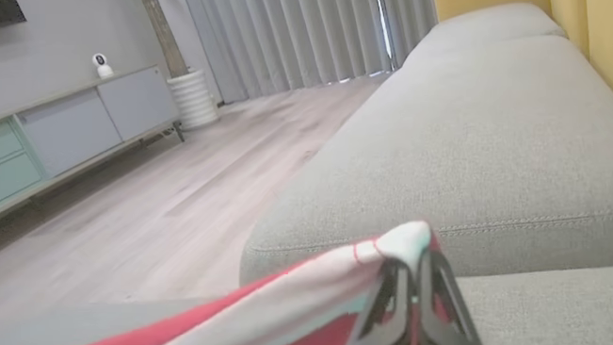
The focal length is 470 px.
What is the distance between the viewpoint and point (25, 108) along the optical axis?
240.3 centimetres

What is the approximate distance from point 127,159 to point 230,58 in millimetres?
1363

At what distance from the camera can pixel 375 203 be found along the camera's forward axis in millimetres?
563

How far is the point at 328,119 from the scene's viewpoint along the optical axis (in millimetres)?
2715

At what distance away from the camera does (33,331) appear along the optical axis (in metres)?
0.508

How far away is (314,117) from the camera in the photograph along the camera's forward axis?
2.867 metres

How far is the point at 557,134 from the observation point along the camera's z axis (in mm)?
563

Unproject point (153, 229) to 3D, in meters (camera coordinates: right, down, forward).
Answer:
(-0.550, 0.216, 1.844)

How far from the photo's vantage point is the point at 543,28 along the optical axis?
1.419 meters

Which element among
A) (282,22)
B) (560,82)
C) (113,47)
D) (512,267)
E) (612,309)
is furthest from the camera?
(282,22)

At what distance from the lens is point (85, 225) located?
2.156 m

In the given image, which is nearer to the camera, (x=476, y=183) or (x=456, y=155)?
(x=476, y=183)

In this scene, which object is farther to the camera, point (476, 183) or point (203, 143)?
point (203, 143)

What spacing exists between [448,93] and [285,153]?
1.463m

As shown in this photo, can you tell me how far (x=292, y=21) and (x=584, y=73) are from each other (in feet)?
10.571

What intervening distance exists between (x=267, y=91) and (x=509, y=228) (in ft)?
12.509

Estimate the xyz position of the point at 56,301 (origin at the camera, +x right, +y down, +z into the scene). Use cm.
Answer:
(-72.8, 38.7, 151.0)

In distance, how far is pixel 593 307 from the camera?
0.823 ft

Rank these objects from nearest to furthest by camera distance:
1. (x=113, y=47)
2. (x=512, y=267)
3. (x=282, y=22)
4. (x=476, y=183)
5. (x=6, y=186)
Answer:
(x=512, y=267), (x=476, y=183), (x=6, y=186), (x=113, y=47), (x=282, y=22)

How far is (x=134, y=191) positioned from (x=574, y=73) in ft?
6.968

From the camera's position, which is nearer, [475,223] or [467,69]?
[475,223]

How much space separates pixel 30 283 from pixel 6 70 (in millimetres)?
1442

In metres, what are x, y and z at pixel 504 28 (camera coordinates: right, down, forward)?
(0.666, -0.494, 1.537)
